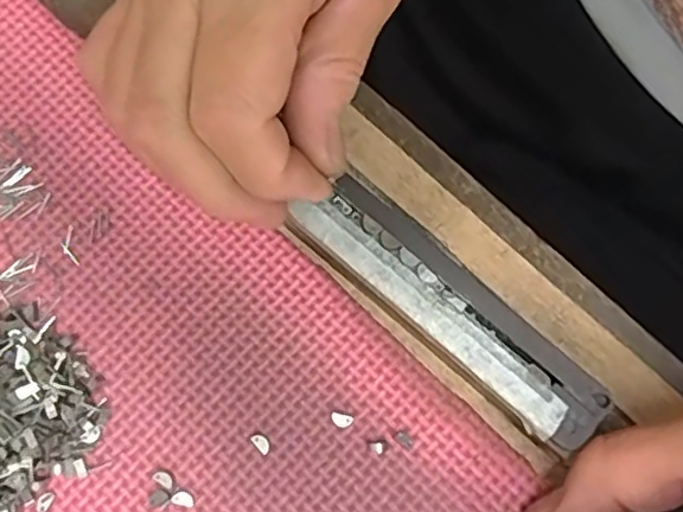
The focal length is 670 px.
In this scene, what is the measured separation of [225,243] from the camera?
0.22 metres

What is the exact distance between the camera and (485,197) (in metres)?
0.24

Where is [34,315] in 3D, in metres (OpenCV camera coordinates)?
(-0.097, 0.019, 0.213)

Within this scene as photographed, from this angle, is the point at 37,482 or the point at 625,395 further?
the point at 625,395

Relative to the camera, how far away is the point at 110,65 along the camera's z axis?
183 mm

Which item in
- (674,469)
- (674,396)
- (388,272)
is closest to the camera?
(674,469)

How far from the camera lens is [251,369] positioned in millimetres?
211

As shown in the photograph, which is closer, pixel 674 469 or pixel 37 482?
pixel 674 469

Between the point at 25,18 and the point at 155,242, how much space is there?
94 millimetres

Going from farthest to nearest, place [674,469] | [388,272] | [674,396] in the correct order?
[674,396], [388,272], [674,469]

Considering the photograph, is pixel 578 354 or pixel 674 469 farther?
pixel 578 354

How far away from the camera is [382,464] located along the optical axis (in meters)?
0.20

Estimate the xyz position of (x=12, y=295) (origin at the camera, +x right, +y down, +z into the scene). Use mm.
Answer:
(-106, 13, 215)

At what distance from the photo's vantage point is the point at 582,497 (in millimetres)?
181

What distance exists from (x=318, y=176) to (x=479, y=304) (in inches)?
2.42

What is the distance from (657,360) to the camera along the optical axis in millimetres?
224

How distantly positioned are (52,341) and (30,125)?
74mm

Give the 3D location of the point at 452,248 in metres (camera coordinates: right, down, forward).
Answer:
(0.038, -0.003, 0.232)

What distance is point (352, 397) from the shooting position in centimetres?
20.9

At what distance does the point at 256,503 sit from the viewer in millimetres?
204

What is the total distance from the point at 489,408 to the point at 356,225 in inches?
2.99

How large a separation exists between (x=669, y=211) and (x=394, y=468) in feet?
0.65

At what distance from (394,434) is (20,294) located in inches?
4.99
